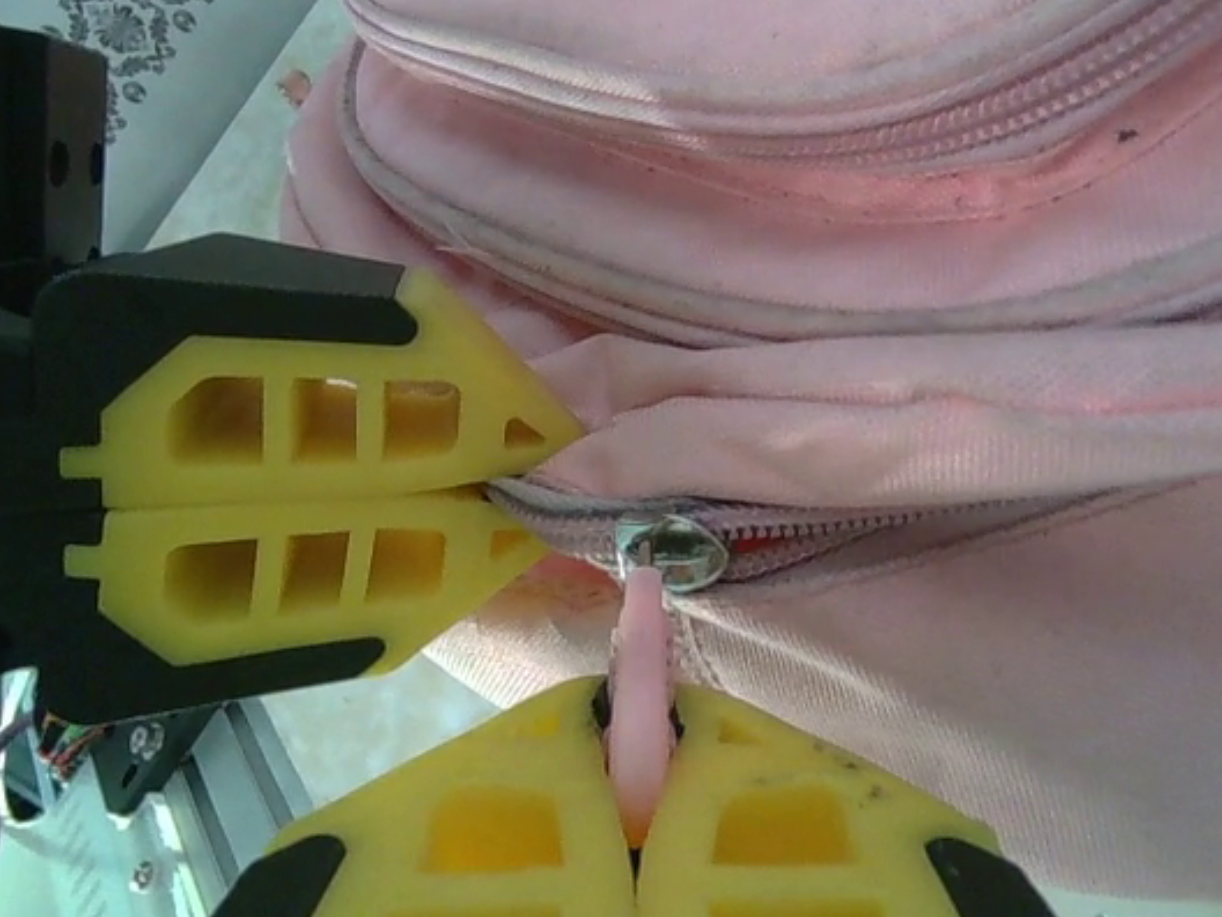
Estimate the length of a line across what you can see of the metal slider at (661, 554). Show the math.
True span ≈ 1.3 cm
Edge pixels: (619, 554), (730, 554)
Apparent span = 730 - 619 = 111 px
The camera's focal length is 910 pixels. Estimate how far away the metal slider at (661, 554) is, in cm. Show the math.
Depth = focal length × true span / apparent span = 910 × 1.3 / 111 = 10.7 cm
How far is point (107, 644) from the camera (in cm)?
10.1
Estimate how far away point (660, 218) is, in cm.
13.3
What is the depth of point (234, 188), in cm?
56.2
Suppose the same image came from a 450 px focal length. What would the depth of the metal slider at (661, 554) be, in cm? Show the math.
Depth = focal length × true span / apparent span = 450 × 1.3 / 111 = 5.3 cm
